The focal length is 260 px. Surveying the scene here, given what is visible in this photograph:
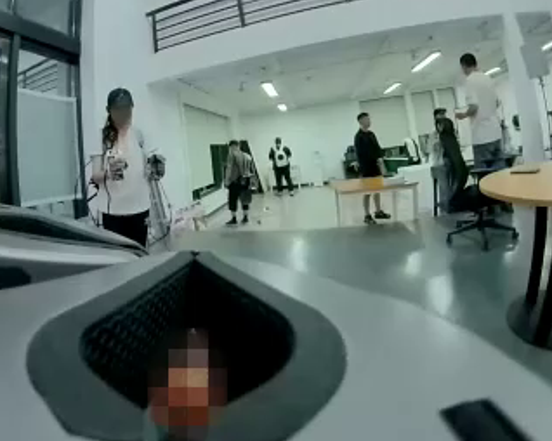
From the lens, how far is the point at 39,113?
1.904m

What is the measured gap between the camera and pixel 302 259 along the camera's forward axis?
2.814 metres

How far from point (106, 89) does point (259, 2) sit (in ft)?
8.437

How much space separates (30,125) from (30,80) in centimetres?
54.6

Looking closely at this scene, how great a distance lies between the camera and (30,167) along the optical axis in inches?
76.01

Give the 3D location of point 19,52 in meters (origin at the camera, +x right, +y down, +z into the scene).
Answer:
(-2.630, -1.581, 1.485)

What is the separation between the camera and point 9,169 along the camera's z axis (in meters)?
1.644

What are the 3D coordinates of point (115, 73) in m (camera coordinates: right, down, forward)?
(-2.071, -1.853, 2.623)

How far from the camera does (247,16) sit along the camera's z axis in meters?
3.045

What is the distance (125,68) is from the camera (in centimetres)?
279.5

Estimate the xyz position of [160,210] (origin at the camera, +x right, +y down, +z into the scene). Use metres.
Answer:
(-1.648, -0.074, 3.637)

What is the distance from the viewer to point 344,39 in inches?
115.72

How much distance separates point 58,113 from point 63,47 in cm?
84.7

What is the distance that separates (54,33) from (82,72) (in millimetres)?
604

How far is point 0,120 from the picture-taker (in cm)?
145.9

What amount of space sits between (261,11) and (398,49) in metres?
2.272

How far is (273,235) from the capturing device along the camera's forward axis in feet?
12.060

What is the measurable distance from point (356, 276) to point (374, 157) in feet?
8.443
